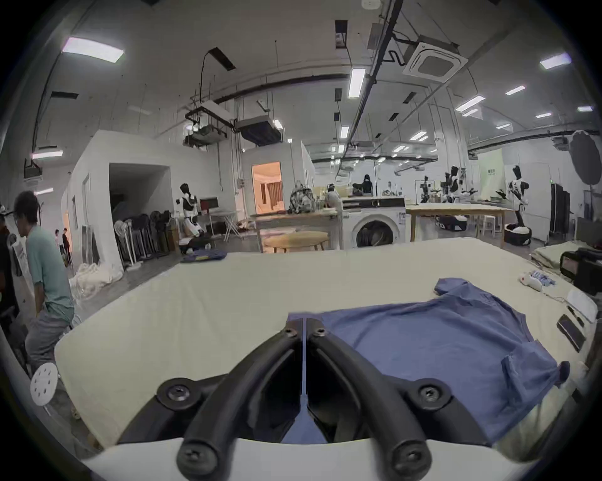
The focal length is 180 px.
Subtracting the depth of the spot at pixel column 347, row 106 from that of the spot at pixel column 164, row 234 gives -9.2 ft.
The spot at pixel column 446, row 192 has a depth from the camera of 12.2 ft.
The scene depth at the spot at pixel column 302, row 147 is 20.1 ft.
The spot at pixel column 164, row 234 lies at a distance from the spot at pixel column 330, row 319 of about 15.7 ft.
